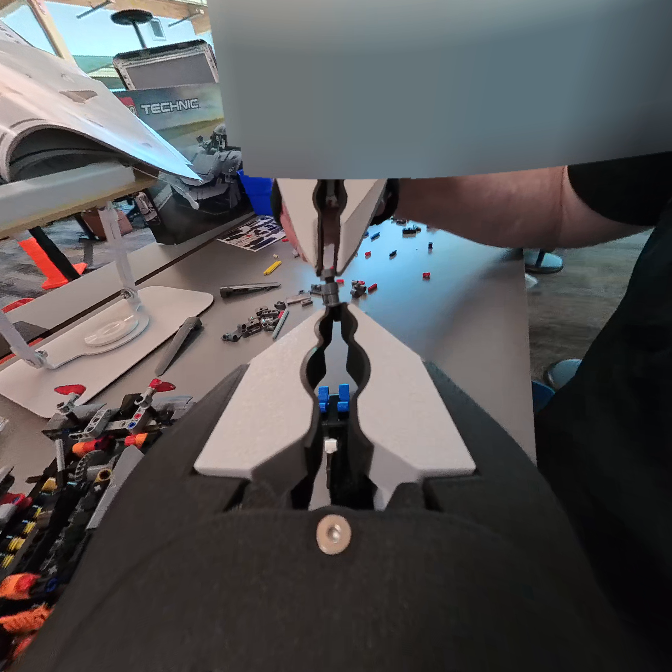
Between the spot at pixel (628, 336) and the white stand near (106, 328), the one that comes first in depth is the spot at pixel (628, 336).
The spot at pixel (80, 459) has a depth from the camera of 199 millimetres.
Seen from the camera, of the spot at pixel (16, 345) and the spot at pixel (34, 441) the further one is the spot at pixel (16, 345).
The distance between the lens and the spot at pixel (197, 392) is 276 millimetres.
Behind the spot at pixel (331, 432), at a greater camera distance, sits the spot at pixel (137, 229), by 3428 millimetres.
